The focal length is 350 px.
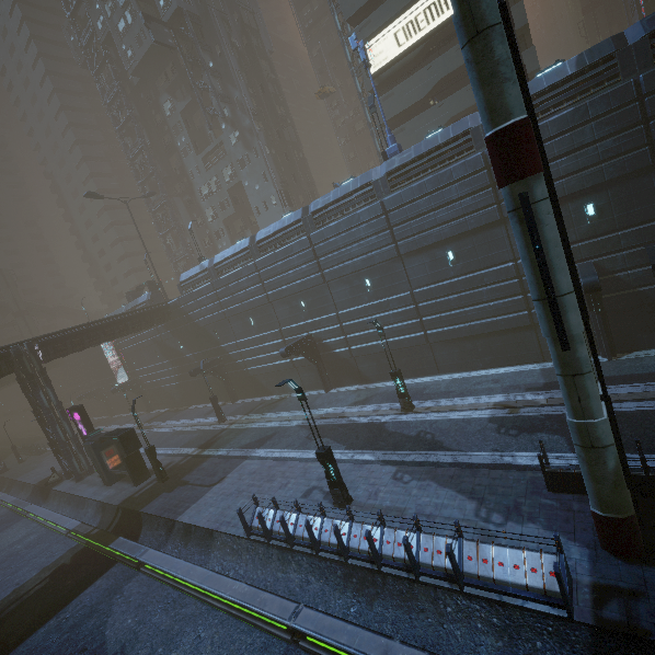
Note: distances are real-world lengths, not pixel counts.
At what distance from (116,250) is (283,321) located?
52352mm

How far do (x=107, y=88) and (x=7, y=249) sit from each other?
159 feet

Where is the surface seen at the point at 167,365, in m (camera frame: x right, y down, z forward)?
(-19.03, 4.47, 40.94)

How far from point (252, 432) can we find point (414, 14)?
1334 inches

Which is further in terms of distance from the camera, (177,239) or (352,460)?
(177,239)

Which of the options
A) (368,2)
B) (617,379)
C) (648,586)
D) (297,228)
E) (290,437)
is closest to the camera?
(648,586)

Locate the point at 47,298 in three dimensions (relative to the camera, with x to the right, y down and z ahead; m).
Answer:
(-63.24, -6.54, 77.40)

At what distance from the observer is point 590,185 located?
16.5 m

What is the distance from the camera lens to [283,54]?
78.5 meters

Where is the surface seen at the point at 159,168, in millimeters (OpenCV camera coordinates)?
(-24391, -23041, 50057)

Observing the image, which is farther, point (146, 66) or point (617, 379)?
point (146, 66)

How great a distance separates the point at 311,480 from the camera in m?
16.5

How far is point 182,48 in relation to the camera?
40471 mm

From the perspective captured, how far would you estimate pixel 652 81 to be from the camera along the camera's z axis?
14.6m

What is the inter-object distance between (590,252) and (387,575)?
55.6 feet

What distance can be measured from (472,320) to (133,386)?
41885 mm

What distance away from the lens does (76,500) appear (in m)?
25.4

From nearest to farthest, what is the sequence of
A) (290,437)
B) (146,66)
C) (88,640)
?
(88,640), (290,437), (146,66)

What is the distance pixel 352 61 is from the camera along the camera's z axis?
35.0 m

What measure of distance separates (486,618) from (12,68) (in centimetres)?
10144

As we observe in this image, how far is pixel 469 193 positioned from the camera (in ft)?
63.0

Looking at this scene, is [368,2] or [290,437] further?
[368,2]

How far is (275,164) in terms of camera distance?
143ft
